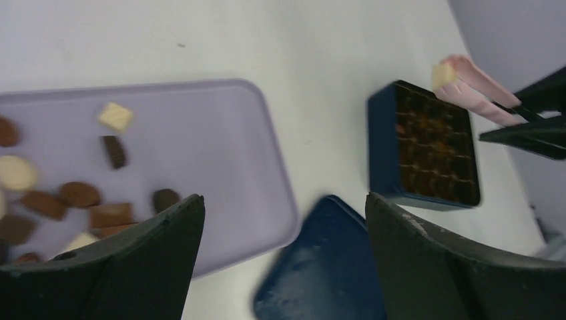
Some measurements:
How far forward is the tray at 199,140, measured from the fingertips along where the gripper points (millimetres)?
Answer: About 156 millimetres.
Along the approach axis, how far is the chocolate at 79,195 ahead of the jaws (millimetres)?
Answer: About 65 millimetres.
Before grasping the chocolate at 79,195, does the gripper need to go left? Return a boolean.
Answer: True
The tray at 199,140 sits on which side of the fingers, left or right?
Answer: Left.
